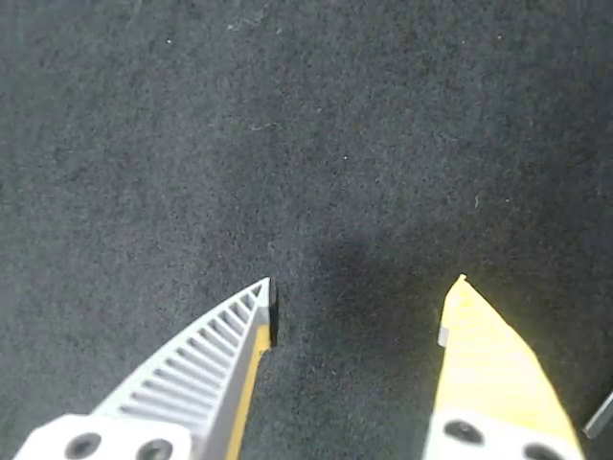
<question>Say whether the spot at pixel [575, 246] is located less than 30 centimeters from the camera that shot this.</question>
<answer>Yes</answer>
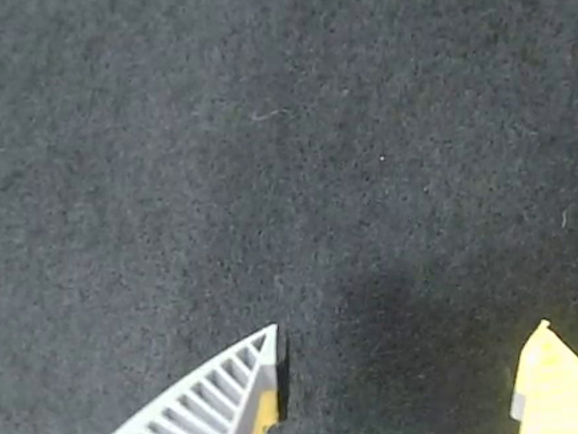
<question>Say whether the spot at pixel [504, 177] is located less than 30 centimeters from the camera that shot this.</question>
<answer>Yes</answer>
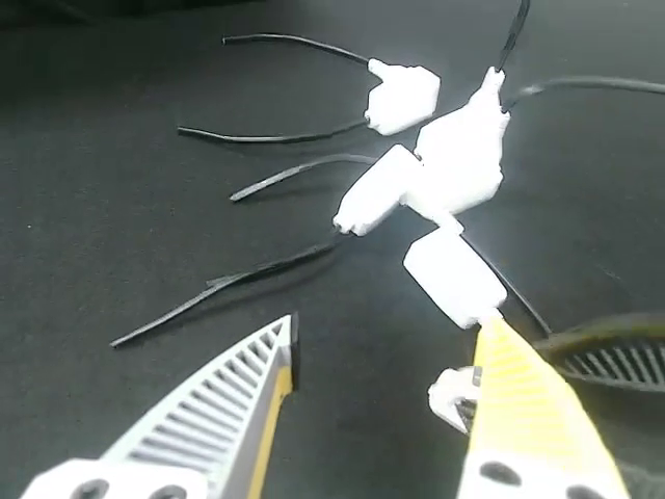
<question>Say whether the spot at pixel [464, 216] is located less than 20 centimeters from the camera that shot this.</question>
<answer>No</answer>
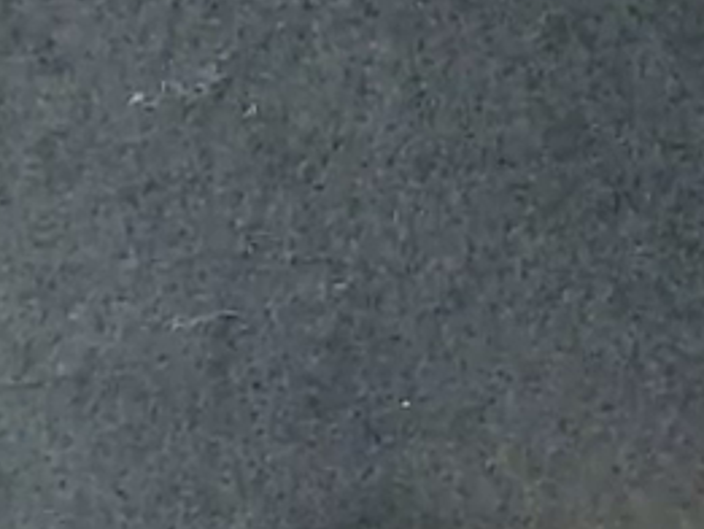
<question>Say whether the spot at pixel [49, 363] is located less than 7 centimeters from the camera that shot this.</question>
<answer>No</answer>
